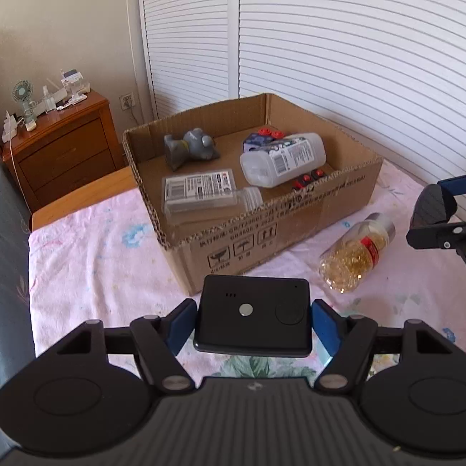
Operator: What's the real length of the labelled bottle near (280, 161), longest dimension?
A. 9.9 cm
B. 5.2 cm
C. 19.0 cm
D. 2.7 cm
Robot: A.
Operator: Which object lies further away from the lens, the flowered pink bedsheet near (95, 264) or the brown cardboard box?
A. the flowered pink bedsheet
B. the brown cardboard box
Robot: A.
